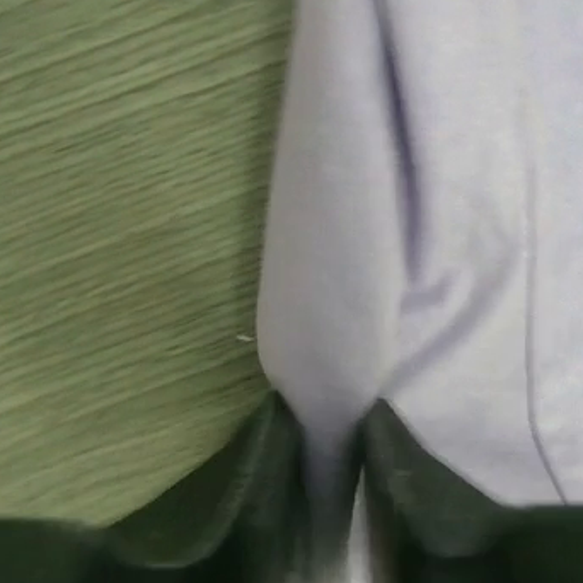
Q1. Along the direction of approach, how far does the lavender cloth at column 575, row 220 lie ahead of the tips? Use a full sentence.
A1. The lavender cloth lies ahead of the gripper tips, along the gripper axis, by 0.032 meters.

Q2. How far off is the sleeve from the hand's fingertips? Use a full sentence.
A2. The Euclidean distance from the gripper fingertips to the sleeve is 0.038 meters.

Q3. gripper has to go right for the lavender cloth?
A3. Yes.

